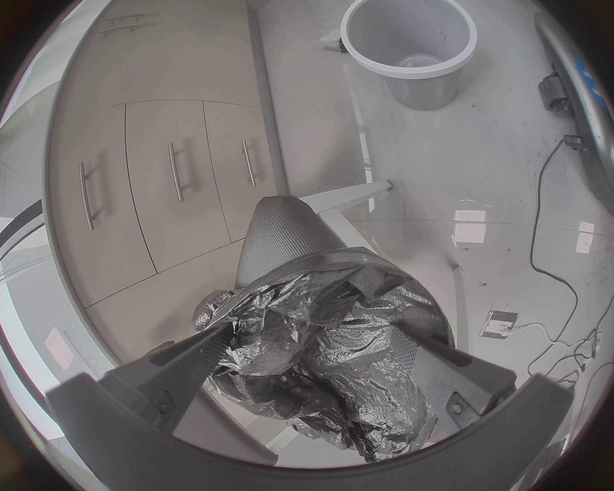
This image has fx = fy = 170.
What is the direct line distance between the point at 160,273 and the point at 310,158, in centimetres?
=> 60.6 centimetres
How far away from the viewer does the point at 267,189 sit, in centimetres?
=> 56.1 centimetres
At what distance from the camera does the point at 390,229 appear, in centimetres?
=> 48.9 centimetres
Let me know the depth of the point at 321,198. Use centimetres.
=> 18.7 centimetres
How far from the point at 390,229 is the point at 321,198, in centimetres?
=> 39.2 centimetres
